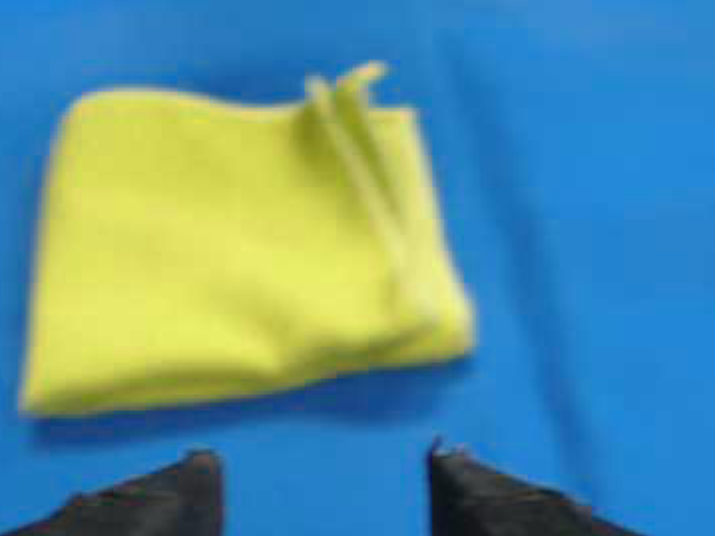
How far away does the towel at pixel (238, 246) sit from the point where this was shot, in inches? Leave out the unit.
17.9
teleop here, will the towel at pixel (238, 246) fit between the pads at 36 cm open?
yes
